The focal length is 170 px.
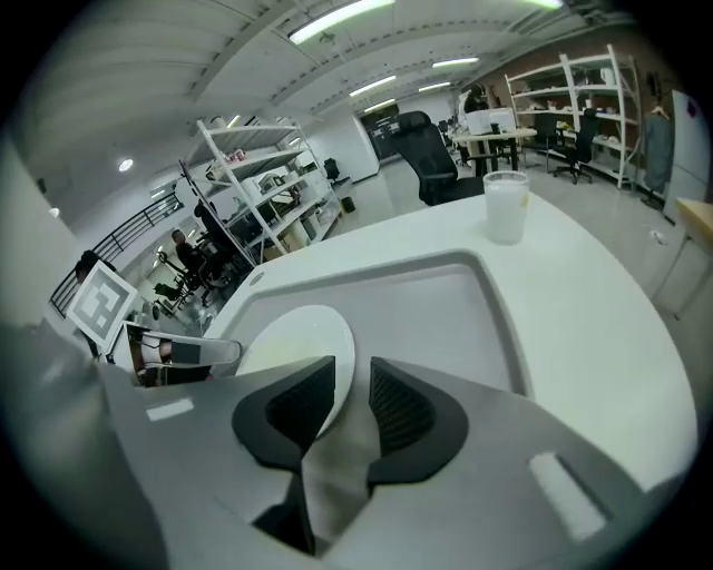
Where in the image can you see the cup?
[507,205]

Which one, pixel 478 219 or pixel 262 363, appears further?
pixel 478 219

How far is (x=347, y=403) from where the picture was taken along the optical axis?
0.097m

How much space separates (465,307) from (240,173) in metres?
1.927

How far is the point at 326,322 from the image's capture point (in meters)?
0.154

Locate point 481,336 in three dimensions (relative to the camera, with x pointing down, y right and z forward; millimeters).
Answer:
(36, 80, 90)

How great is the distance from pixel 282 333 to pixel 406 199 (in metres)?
2.540

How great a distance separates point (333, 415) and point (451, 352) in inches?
3.39

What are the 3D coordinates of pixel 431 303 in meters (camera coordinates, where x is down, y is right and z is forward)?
(0.018, 0.058, 0.123)

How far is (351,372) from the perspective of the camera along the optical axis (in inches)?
4.37

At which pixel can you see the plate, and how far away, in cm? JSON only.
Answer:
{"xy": [291, 341], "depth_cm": 15.9}

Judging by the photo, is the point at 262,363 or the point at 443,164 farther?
the point at 443,164

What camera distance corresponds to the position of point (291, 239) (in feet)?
4.929

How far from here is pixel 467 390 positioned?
0.080m

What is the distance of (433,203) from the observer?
0.945 metres

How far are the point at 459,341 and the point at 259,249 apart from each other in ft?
6.412

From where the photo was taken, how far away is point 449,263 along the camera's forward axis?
0.138 meters

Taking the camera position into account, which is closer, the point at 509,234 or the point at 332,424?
the point at 332,424

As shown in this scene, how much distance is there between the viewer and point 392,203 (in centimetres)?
233.6
